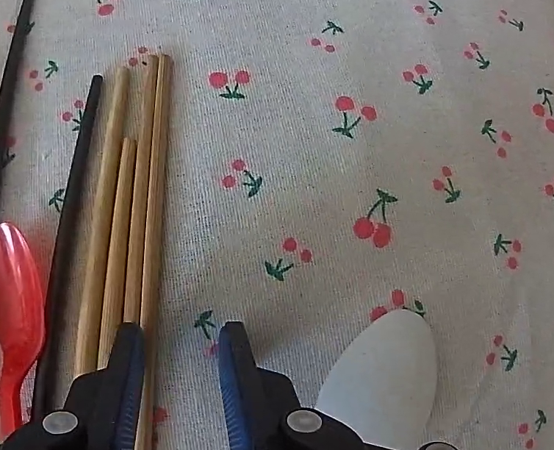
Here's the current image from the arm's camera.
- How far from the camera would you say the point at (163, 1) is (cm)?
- 15.3 centimetres
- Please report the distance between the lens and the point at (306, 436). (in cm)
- 7.6 centimetres
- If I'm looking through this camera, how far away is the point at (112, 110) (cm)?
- 14.0 centimetres
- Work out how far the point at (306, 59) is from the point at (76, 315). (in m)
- 0.114 metres
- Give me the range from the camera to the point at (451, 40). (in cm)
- 15.5 centimetres
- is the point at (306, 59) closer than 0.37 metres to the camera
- yes
